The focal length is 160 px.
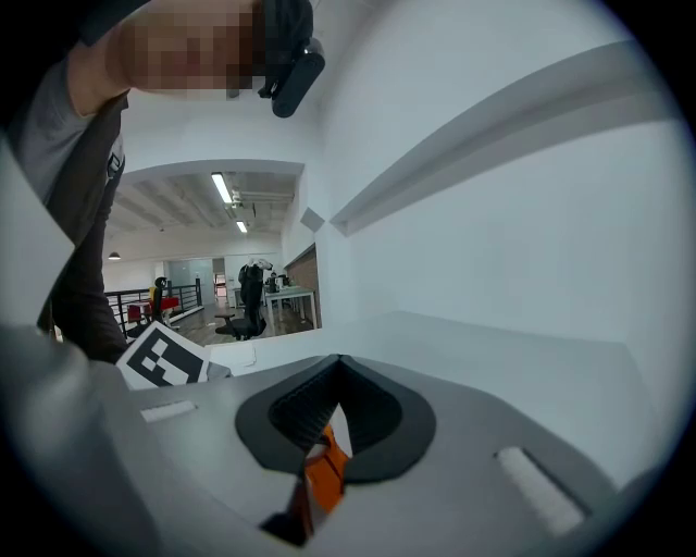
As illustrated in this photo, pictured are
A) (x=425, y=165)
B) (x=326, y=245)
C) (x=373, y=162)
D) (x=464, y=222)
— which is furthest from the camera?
(x=326, y=245)

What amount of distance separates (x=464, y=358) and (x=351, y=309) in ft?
4.028

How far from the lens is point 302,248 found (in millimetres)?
2970

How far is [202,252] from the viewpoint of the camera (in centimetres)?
472.2

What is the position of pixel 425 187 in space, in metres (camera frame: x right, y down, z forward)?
(0.399, -0.437, 0.713)

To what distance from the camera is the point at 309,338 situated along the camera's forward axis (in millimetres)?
663

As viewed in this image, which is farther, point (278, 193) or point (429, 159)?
point (278, 193)

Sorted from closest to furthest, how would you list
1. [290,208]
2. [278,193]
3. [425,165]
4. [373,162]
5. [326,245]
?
1. [425,165]
2. [373,162]
3. [326,245]
4. [278,193]
5. [290,208]

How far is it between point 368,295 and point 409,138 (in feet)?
3.480

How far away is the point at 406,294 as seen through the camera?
3.032 feet

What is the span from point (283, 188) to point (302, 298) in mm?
2720

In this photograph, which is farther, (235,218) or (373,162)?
(235,218)

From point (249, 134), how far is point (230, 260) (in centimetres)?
500.0

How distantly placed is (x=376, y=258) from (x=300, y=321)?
3040mm

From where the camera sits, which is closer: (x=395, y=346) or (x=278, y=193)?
(x=395, y=346)

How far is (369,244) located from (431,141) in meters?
0.792

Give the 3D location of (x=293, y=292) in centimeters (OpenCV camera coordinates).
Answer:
(-96.0, 30.4, 293.5)

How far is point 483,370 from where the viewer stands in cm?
30.7

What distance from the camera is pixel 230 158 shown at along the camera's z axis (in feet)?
3.906

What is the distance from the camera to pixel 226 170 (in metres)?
1.350

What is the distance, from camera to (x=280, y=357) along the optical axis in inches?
20.09

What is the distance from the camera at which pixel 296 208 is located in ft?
10.893

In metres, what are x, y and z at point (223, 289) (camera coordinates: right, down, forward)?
(-4.321, 0.509, 5.056)
